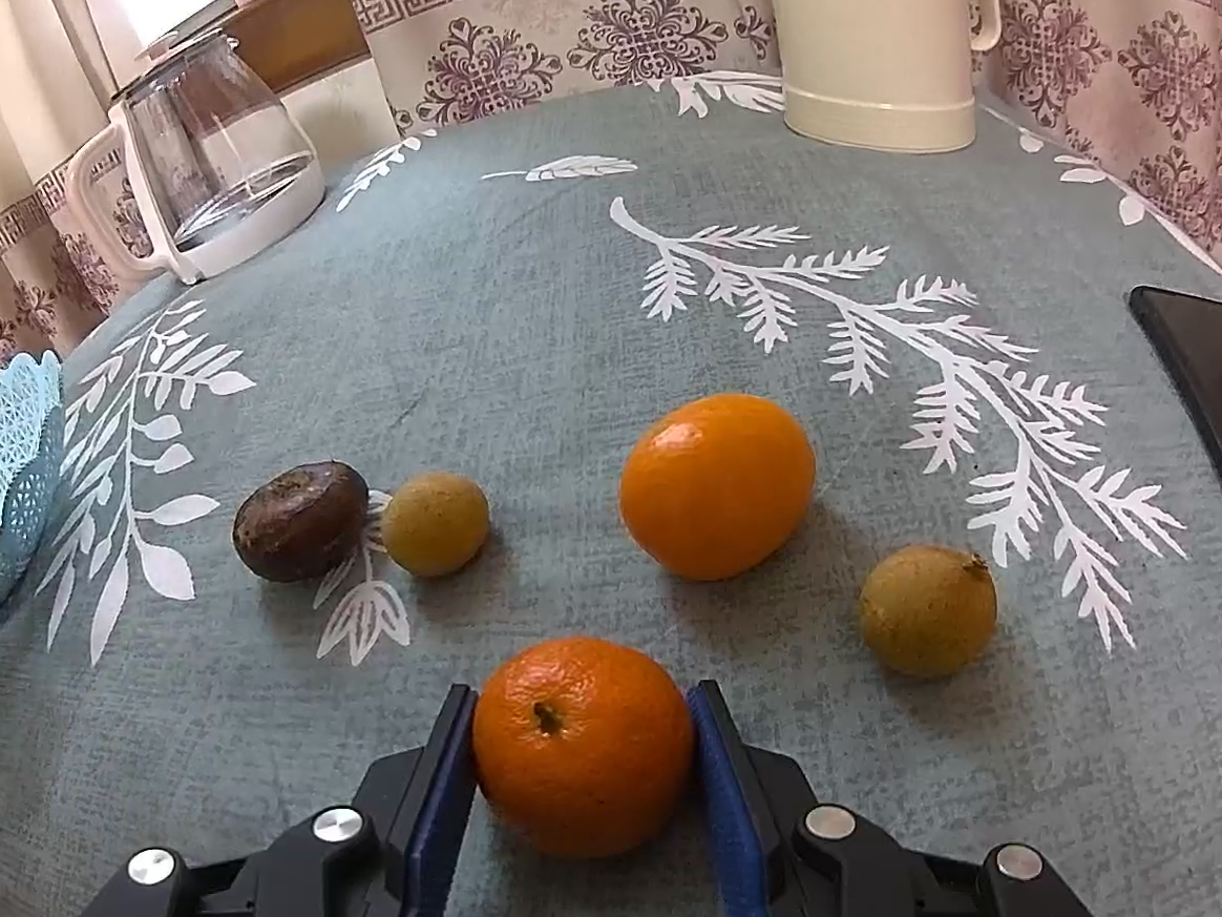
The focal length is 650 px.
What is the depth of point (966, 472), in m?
0.144
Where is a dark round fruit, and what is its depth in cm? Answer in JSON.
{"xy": [300, 523], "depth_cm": 16.3}
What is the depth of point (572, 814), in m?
0.095
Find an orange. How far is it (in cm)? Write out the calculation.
Pixel: (580, 727)
Edges: (473, 747), (692, 747)
Size in the image = 692 - 473 = 219 px
Real size ≈ 3.6 cm
Distance = focal length * real size / size in the image = 650 * 3.6 / 219 = 10.7 cm
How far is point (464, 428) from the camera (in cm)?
20.2
